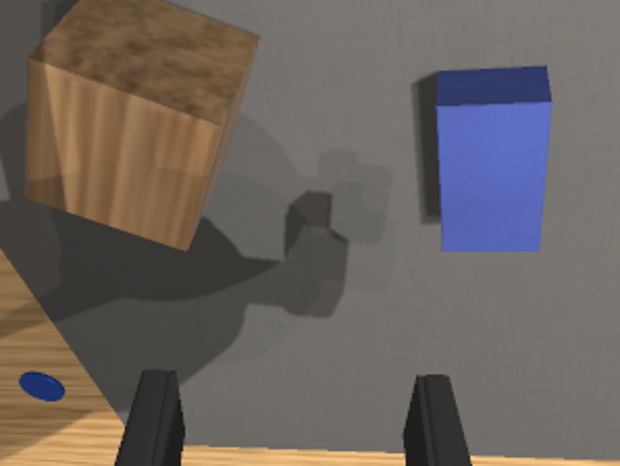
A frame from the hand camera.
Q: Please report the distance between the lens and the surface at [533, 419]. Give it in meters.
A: 0.265
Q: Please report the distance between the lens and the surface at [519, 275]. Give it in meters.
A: 0.215
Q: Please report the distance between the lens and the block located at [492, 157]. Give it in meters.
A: 0.167
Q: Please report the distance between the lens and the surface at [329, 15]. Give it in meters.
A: 0.167
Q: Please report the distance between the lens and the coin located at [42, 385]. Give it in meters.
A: 0.309
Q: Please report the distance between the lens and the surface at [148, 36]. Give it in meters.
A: 0.159
